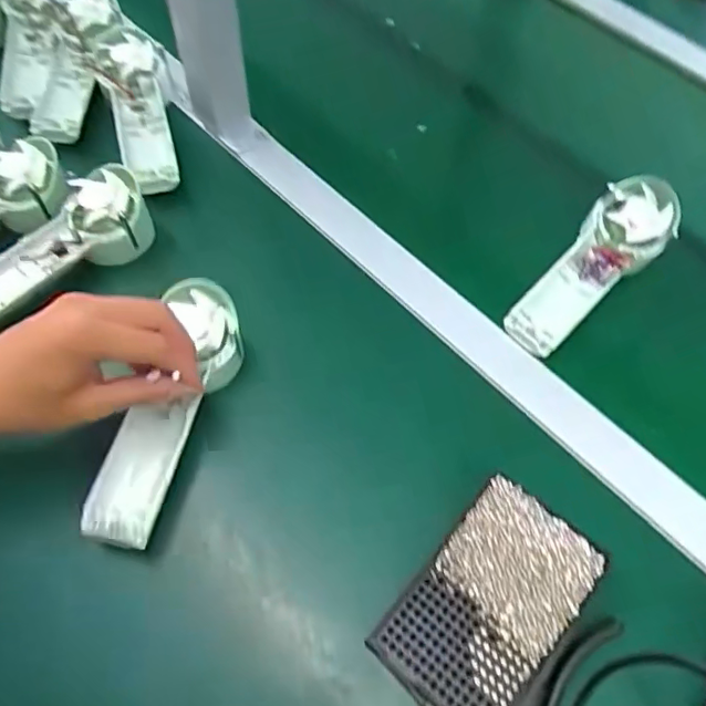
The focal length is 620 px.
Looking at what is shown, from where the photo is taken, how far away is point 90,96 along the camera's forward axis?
58.5 cm

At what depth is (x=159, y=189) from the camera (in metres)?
0.519

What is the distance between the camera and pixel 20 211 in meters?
0.497

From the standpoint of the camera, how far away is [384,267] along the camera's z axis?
529 millimetres

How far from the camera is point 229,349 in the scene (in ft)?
1.428

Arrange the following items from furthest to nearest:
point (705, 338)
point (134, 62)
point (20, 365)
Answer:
1. point (134, 62)
2. point (705, 338)
3. point (20, 365)

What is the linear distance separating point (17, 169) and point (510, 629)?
48.9 centimetres

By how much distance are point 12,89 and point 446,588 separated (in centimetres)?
58.6

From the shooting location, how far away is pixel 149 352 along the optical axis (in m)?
0.371

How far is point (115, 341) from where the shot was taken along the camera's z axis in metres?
0.360

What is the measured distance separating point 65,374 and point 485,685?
29.3 cm

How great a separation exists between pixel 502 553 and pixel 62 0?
24.72 inches

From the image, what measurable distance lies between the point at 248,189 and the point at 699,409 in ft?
1.398

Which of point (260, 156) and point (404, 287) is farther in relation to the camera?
point (260, 156)

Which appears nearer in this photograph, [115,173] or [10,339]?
[10,339]

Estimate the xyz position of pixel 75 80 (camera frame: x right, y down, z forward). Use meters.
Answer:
(-0.262, -0.258, 0.587)

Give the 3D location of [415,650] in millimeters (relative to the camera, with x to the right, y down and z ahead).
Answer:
(37, 175, 365)

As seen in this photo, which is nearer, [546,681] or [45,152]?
[546,681]

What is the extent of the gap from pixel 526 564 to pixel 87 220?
1.301 ft

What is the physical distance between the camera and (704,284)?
48.3 cm

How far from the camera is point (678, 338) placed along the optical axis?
1.596ft

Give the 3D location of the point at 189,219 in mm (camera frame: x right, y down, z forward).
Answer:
(-139, -114, 528)

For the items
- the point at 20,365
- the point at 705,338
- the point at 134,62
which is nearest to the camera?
the point at 20,365
